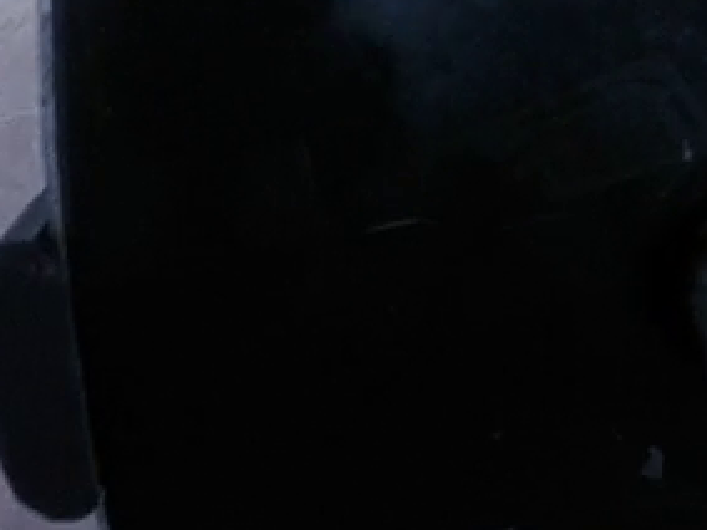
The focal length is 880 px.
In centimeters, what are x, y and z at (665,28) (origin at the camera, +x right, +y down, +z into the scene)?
(2.5, -2.0, 6.8)

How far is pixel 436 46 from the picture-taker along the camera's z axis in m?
0.067

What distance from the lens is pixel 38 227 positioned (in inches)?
2.75

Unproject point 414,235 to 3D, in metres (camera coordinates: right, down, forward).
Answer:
(0.005, -0.002, 0.072)

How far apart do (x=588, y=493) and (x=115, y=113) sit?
56 millimetres

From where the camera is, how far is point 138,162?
0.223 feet

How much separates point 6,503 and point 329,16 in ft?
0.669

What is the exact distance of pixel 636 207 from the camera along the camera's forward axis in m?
0.073

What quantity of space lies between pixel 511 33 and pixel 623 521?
0.164ft

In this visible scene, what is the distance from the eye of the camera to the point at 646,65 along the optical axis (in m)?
0.069

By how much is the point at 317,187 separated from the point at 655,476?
4.5cm

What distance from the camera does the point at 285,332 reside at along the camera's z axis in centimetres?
7.4

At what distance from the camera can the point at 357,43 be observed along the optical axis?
0.067 metres

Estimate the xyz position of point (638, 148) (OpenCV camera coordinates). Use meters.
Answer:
(0.024, -0.010, 0.071)

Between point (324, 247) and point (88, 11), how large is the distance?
0.027 meters

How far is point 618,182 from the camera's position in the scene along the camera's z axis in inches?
2.84

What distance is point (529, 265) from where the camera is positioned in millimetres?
74

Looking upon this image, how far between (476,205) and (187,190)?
0.077 ft
